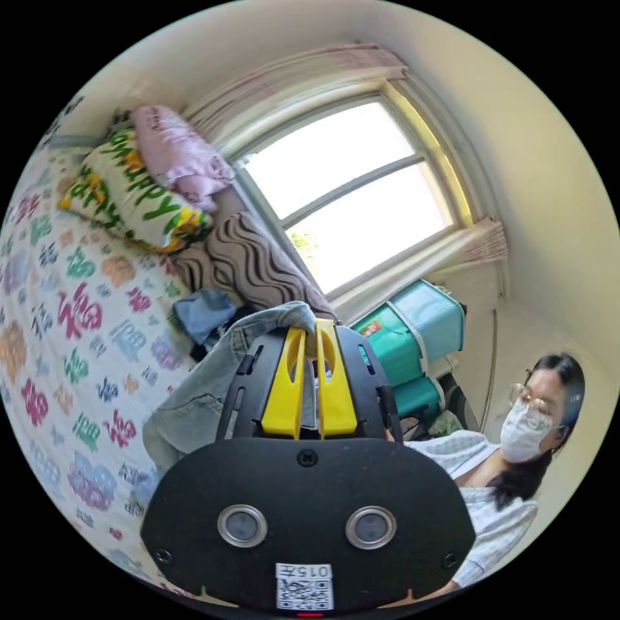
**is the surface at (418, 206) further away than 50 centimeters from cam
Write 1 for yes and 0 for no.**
1

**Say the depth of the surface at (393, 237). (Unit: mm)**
1271 millimeters

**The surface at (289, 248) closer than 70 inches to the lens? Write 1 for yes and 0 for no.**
1

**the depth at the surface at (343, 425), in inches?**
2.4 inches

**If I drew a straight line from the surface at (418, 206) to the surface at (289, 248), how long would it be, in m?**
1.089 meters

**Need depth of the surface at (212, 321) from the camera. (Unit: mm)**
700 millimeters

